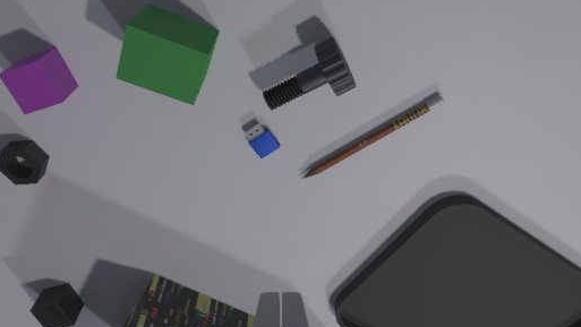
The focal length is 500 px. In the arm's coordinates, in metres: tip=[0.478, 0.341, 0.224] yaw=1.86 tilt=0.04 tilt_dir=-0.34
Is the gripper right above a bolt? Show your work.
Bolt: at (315, 76)
Going straight down, the gripper lands at: (287, 50)
Error right in the image ≈ 0.019 m
Error up in the image ≈ -0.010 m
Image right, in the arm's axes = (cos(yaw), sin(yaw)) = (cos(1.86), sin(1.86)) = (-0.285, 0.958)
Image up, in the arm's axes = (-sin(yaw), cos(yaw)) = (-0.958, -0.285)
Move = error right × image right + error up × image up = 0.019 × (-0.285, 0.958) + (-0.010) × (-0.958, -0.285) = (0.004, 0.021) m
New position = tip + move = (0.478, 0.341) + (0.004, 0.021) = (0.482, 0.362) m
Distance to move = √(0.004² + 0.021²) = 0.021 m
Lined up (within 0.02 m)? 0.021 ≥ 0.02, so no
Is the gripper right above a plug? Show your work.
Plug: at (262, 140)
Going straight down, the gripper lands at: (287, 50)
Error right in the image ≈ -0.020 m
Error up in the image ≈ -0.070 m
Image right, in the arm's axes = (cos(yaw), sin(yaw)) = (cos(1.86), sin(1.86)) = (-0.285, 0.958)
Image up, in the arm's axes = (-sin(yaw), cos(yaw)) = (-0.958, -0.285)
Move = error right × image right + error up × image up = -0.020 × (-0.285, 0.958) + (-0.070) × (-0.958, -0.285) = (0.073, 0.001) m
New position = tip + move = (0.478, 0.341) + (0.073, 0.001) = (0.551, 0.342) m
Distance to move = √(0.073² + 0.001²) = 0.073 m
Lined up (within 0.02 m)? 0.073 ≥ 0.02, so no
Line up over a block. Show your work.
Block: at (167, 53)
Going straight down, the gripper lands at: (287, 50)
Error right in the image ≈ -0.075 m
Error up in the image ≈ 0.015 m
Image right, in the arm's axes = (cos(yaw), sin(yaw)) = (cos(1.86), sin(1.86)) = (-0.285, 0.958)
Image up, in the arm's axes = (-sin(yaw), cos(yaw)) = (-0.958, -0.285)
Move = error right × image right + error up × image up = -0.075 × (-0.285, 0.958) + 0.015 × (-0.958, -0.285) = (0.007, -0.076) m
New position = tip + move = (0.478, 0.341) + (0.007, -0.076) = (0.485, 0.265) m
Distance to move = √(0.007² + (-0.076)²) = 0.076 m
Lined up before moving (within 0.02 m)? 0.076 ≥ 0.02, so no
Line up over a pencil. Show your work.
Pencil: at (377, 136)
Going straight down, the gripper lands at: (287, 50)
Error right in the image ≈ 0.071 m
Error up in the image ≈ -0.065 m
Image right, in the arm's axes = (cos(yaw), sin(yaw)) = (cos(1.86), sin(1.86)) = (-0.285, 0.958)
Image up, in the arm's axes = (-sin(yaw), cos(yaw)) = (-0.958, -0.285)
Move = error right × image right + error up × image up = 0.071 × (-0.285, 0.958) + (-0.065) × (-0.958, -0.285) = (0.042, 0.087) m
New position = tip + move = (0.478, 0.341) + (0.042, 0.087) = (0.520, 0.428) m
Distance to move = √(0.042² + 0.087²) = 0.097 m
Lined up before moving (within 0.02 m)? 0.097 ≥ 0.02, so no
